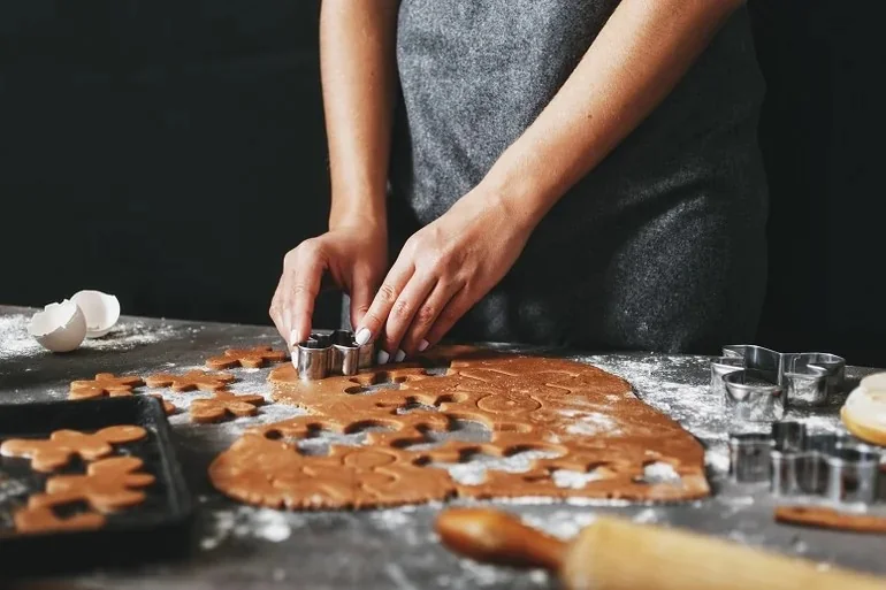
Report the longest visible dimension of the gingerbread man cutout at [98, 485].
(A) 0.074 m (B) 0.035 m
(A)
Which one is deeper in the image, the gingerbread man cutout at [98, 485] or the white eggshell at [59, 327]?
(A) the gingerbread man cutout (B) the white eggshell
(B)
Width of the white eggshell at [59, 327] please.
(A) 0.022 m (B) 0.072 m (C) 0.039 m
(C)
